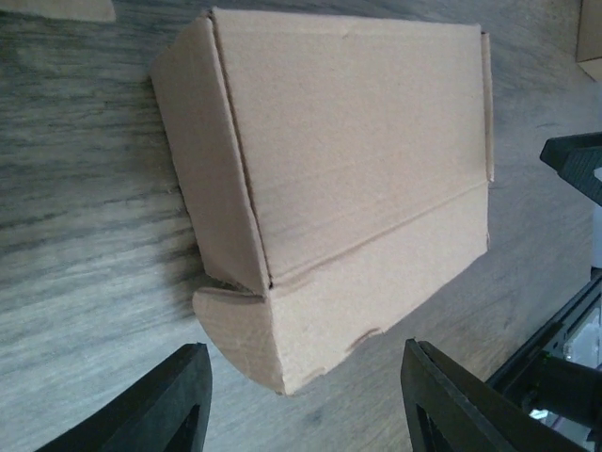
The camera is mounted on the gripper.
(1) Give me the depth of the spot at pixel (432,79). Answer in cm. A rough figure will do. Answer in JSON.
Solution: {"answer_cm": 18}
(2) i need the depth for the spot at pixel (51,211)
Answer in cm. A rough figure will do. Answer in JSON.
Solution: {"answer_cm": 13}
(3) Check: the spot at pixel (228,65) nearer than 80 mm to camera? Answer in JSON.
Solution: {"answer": false}
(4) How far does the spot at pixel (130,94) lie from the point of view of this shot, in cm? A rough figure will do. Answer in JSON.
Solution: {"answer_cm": 15}
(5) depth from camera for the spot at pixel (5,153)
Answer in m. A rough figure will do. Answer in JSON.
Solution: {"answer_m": 0.12}
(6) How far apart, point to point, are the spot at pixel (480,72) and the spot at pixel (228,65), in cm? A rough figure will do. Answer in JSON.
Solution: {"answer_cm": 17}
